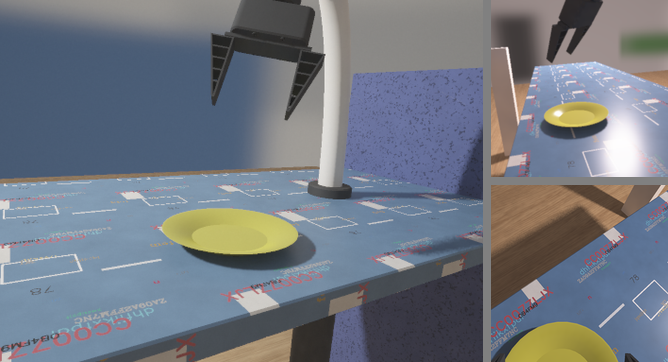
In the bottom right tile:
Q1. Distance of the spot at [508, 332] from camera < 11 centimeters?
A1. No

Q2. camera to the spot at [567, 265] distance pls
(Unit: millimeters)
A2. 352 millimeters

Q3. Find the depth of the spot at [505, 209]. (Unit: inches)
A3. 55.0 inches

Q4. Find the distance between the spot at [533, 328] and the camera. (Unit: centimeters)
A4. 29.3 centimeters

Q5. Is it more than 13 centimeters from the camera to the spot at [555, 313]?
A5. Yes

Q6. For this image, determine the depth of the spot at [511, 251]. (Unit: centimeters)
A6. 126.0 centimeters

